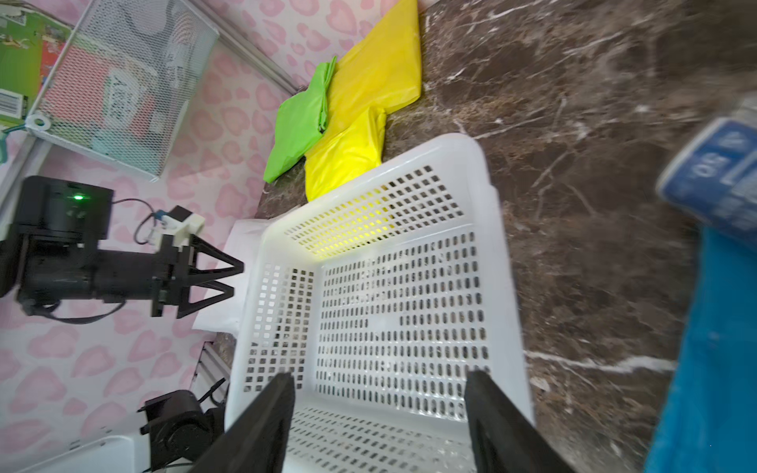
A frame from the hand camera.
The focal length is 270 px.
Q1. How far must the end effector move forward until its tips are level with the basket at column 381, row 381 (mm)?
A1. 153 mm

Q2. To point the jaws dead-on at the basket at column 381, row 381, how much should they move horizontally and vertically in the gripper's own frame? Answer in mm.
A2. Right: 6 mm, down: 202 mm

